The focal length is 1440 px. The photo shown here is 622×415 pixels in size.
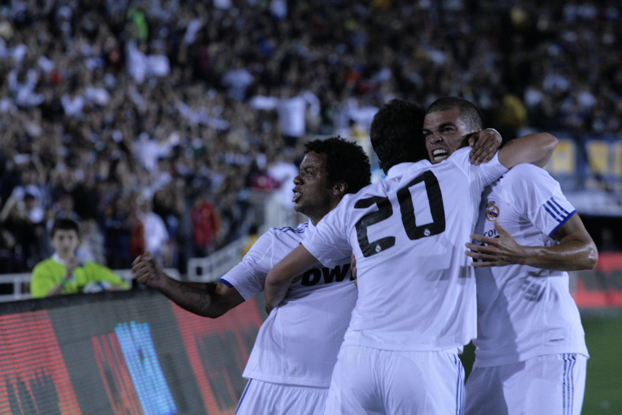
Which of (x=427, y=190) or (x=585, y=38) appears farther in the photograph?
(x=585, y=38)

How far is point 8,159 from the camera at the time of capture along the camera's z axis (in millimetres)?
20436

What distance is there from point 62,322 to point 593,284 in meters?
23.8

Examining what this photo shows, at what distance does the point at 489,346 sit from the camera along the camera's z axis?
21.2 feet

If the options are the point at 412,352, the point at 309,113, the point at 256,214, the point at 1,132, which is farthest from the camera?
the point at 309,113

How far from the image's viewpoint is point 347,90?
3619 centimetres

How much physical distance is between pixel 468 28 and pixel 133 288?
3351cm

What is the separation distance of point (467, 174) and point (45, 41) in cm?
2128

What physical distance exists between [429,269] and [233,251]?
2015 centimetres

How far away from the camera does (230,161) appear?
28.3 meters

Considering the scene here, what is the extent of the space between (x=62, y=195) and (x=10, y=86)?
432 centimetres

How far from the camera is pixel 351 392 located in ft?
18.9

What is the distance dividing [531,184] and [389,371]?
1125 mm

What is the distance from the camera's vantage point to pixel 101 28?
2900 cm

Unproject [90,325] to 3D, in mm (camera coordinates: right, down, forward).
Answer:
(-1407, 753, 9227)

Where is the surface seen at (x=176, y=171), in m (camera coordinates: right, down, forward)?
(-2.38, -0.64, 25.61)

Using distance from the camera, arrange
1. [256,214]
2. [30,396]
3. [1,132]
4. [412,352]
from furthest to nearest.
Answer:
[256,214], [1,132], [30,396], [412,352]

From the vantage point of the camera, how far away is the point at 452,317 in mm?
5832

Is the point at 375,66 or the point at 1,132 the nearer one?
the point at 1,132

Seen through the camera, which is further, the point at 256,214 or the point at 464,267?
the point at 256,214

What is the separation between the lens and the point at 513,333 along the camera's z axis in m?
6.35

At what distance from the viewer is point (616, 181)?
3417cm

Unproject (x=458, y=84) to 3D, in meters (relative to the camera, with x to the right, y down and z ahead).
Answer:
(3.95, -3.27, 38.51)
